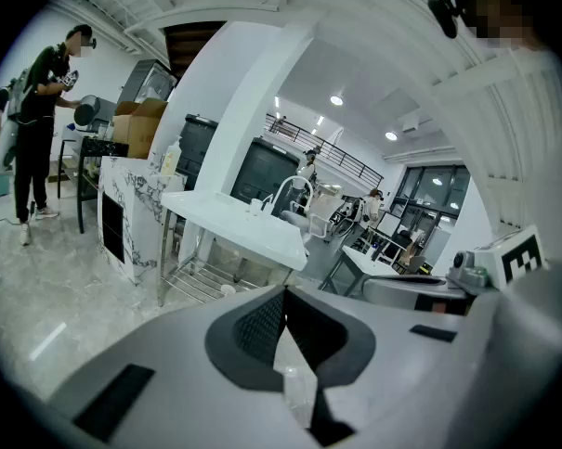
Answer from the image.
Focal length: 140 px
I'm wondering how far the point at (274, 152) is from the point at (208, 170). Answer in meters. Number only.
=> 0.60
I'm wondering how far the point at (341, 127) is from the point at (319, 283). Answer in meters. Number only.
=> 7.26
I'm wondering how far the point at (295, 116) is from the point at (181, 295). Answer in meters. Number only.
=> 7.55
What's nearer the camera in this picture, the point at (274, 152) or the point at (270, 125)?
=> point at (274, 152)
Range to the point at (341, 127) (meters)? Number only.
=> 5.63
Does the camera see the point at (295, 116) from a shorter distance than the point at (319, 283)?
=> No.
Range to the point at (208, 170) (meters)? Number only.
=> 0.91
